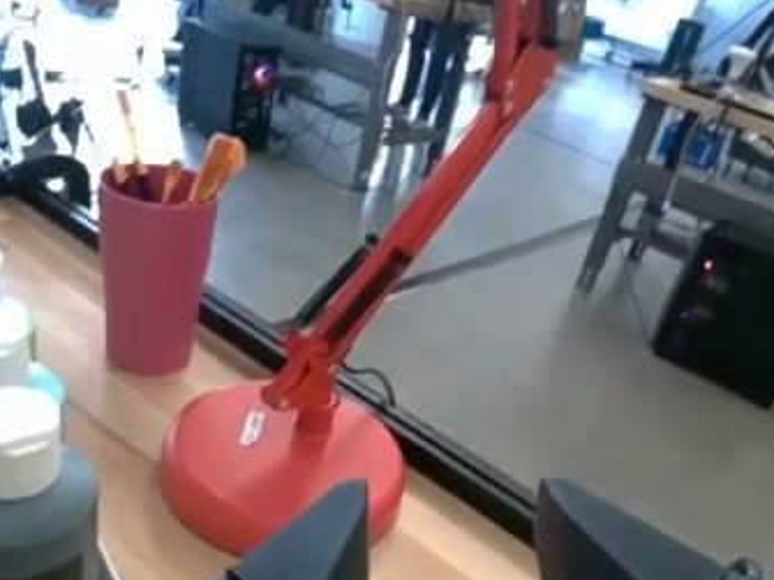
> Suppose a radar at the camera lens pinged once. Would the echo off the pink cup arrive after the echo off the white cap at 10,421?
yes
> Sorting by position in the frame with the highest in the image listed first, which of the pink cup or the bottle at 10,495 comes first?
the pink cup
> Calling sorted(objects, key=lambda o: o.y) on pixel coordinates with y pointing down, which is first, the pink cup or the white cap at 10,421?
the pink cup
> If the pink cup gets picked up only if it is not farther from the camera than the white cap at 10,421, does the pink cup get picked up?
no
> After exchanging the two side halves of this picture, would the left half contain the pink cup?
no
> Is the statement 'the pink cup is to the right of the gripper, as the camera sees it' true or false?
false
